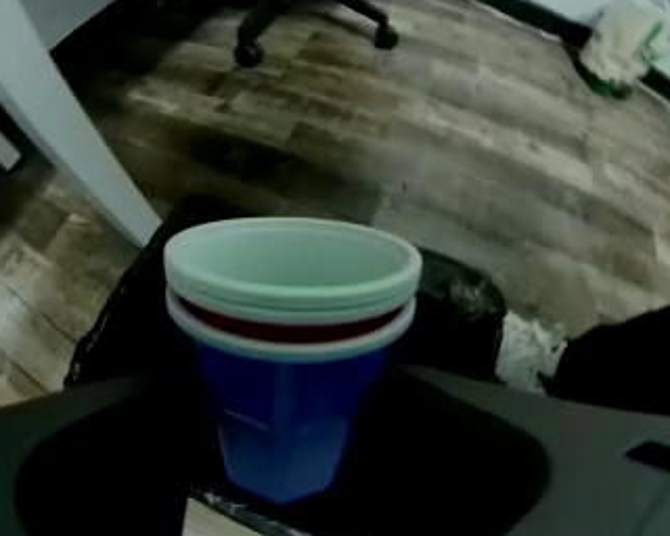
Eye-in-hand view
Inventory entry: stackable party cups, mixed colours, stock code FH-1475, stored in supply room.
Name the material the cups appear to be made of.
Plastic

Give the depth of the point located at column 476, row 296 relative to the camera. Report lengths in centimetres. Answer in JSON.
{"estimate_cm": 22.8}

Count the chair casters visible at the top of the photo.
Two chair casters are visible.

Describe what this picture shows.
Two stacked plastic cups, with a blue one on the outside, are seen close up above a wood-look plank floor, with the wheels of a chair in the background.

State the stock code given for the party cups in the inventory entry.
FH-1475

